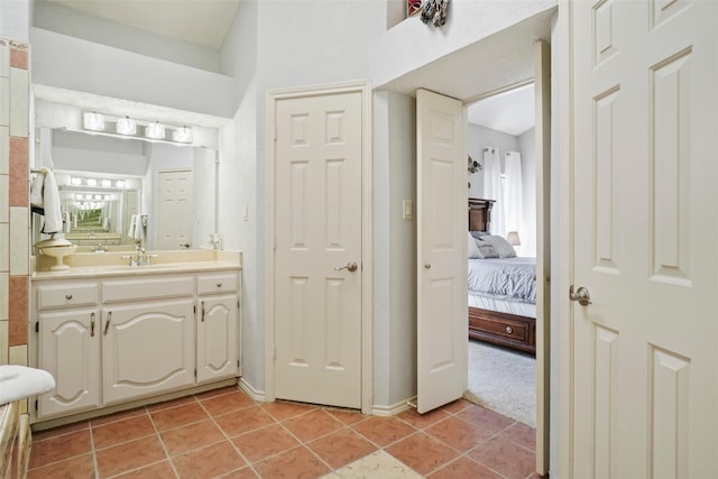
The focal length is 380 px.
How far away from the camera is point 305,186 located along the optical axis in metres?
2.47

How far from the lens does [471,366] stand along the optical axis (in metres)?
3.18

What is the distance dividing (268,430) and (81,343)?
1203 millimetres

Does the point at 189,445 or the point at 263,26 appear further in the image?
the point at 263,26

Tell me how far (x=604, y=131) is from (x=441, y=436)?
172cm

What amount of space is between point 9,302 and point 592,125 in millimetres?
2717

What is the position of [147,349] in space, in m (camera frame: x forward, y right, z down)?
(2.42, -1.35, 0.70)

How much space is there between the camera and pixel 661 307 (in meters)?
1.04

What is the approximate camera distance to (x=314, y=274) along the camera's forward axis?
2459mm

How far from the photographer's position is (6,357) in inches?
74.9

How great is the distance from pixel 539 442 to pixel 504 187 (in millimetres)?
5610

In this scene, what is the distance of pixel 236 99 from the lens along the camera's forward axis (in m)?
2.94

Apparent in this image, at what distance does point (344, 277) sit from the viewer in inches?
95.0

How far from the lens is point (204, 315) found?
2.63 meters

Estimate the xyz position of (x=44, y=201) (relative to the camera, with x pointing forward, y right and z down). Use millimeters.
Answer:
(2164, -1796, -218)

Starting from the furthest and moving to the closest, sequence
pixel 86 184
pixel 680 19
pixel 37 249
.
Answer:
pixel 86 184, pixel 37 249, pixel 680 19

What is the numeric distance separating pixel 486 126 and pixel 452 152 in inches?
182

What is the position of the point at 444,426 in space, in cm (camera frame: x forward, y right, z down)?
(221, 50, 109)

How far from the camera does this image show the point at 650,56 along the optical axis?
3.52 feet

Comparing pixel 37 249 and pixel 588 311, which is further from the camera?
pixel 37 249

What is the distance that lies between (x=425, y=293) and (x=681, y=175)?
151cm

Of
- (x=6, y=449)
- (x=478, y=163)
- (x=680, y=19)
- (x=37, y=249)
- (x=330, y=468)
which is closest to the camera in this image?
(x=680, y=19)

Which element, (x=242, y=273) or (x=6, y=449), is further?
(x=242, y=273)
